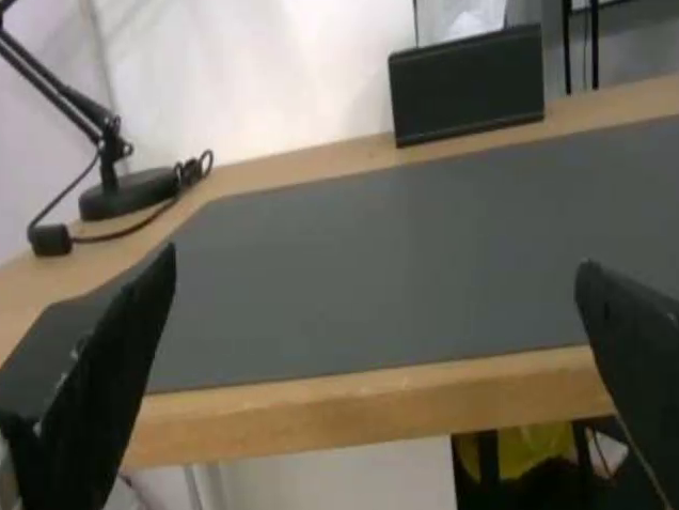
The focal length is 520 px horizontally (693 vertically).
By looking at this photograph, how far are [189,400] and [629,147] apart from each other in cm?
43.4

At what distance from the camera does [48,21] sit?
2.841 ft

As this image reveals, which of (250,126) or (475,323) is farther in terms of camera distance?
(250,126)

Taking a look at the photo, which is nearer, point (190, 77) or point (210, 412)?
point (210, 412)

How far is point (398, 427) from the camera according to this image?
0.256 meters

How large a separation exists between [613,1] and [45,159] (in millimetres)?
2631

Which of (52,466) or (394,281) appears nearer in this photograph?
(52,466)

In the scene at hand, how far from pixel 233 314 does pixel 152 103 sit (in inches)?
25.32

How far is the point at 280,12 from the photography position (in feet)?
2.779

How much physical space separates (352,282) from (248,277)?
0.094m

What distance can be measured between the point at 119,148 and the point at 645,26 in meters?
2.766

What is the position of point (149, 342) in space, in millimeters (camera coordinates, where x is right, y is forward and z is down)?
(-42, 115, 15)

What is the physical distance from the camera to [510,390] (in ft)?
0.799

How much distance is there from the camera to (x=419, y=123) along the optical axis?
2.303 ft

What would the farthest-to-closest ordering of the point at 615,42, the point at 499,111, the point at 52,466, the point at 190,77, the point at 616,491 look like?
the point at 615,42 > the point at 616,491 > the point at 190,77 > the point at 499,111 > the point at 52,466

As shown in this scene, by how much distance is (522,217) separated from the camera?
0.396m

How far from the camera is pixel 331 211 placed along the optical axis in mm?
518

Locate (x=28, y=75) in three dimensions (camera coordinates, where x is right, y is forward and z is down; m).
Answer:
(-0.430, 0.718, -0.186)

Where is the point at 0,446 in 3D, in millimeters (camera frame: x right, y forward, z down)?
(-49, 73, 21)

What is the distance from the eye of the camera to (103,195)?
0.723 metres

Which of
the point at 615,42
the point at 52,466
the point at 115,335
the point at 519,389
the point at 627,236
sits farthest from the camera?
the point at 615,42

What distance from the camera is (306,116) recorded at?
876 millimetres

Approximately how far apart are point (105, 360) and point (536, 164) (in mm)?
483
